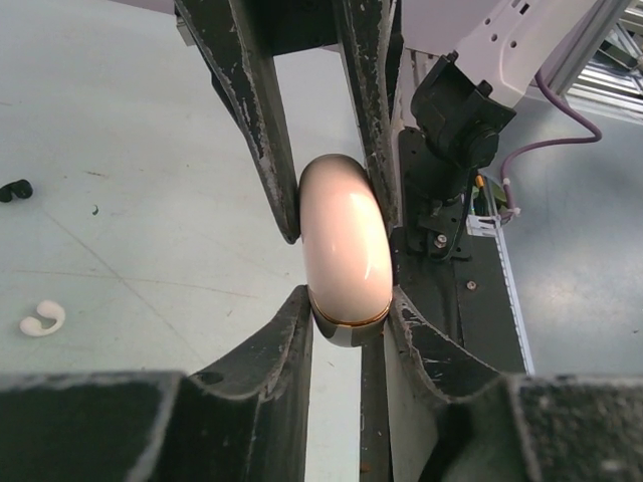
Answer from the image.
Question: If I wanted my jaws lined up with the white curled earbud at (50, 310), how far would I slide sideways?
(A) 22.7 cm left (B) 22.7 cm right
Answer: A

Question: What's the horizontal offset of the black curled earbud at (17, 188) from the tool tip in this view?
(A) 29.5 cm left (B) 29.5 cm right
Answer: A

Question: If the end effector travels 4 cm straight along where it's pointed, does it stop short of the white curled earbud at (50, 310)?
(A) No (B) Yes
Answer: B

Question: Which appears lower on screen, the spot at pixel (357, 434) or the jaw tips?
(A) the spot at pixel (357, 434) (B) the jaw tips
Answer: A

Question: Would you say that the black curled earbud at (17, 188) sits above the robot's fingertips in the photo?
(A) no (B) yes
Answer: B

